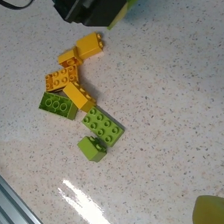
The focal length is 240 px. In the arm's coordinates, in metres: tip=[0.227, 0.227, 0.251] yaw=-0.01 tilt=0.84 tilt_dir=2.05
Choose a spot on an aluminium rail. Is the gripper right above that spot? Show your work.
Aluminium rail: pixel (6, 214)
Where the gripper would land: (171, 189)
Error right in the image ≈ -0.286 m
Error up in the image ≈ -0.046 m
Image right, in the arm's axes = (cos(yaw), sin(yaw)) = (cos(-0.01), sin(-0.01)) = (1.000, -0.010)
Image up, in the arm's axes = (-sin(yaw), cos(yaw)) = (0.010, 1.000)
Move = error right × image right + error up × image up = -0.286 × (1.000, -0.010) + (-0.046) × (0.010, 1.000) = (-0.286, -0.043) m
Target = tip + move = (0.227, 0.227) + (-0.286, -0.043) = (-0.059, 0.184) m
Length of the move = √((-0.286)² + (-0.043)²) = 0.289 m
Lined up (within 0.02 m)? 0.289 ≥ 0.02, so no
